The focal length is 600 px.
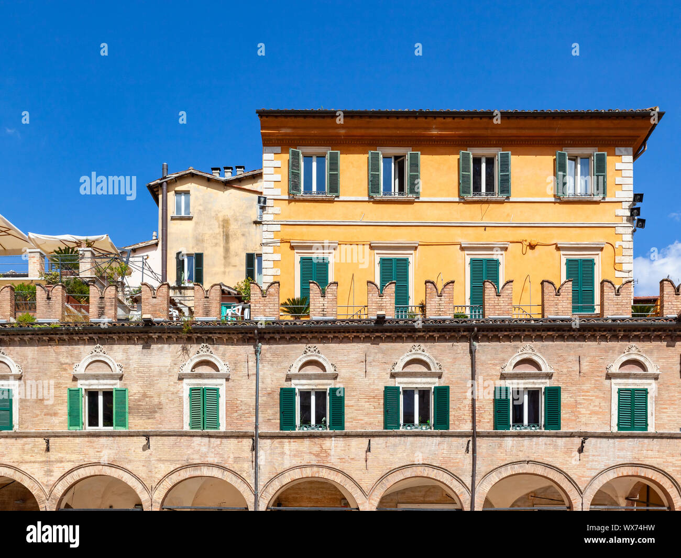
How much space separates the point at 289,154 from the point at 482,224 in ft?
25.2

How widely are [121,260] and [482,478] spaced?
16.1 m

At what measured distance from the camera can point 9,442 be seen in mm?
19703

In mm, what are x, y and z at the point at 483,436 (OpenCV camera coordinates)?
(4585, 5048, 19188)

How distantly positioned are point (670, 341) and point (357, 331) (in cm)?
1013

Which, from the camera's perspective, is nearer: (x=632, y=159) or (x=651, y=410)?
(x=651, y=410)

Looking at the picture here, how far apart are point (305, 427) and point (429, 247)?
803cm

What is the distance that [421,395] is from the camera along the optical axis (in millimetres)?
19641

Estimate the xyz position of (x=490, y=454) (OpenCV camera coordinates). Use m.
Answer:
(4.78, 5.61, 19.11)

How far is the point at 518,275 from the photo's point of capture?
2227 centimetres

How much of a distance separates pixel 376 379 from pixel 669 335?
9.53m

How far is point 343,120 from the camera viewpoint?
22.3 metres

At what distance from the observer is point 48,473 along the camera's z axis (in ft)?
63.9

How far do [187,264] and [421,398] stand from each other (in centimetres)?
1682

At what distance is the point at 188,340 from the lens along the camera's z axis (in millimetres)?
19859

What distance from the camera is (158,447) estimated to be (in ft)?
63.7

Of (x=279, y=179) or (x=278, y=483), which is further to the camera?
(x=279, y=179)

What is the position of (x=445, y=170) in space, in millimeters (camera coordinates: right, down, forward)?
(3964, -4113, 22656)

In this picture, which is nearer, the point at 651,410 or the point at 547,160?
the point at 651,410

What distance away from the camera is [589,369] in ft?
63.7

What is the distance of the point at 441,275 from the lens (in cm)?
2222
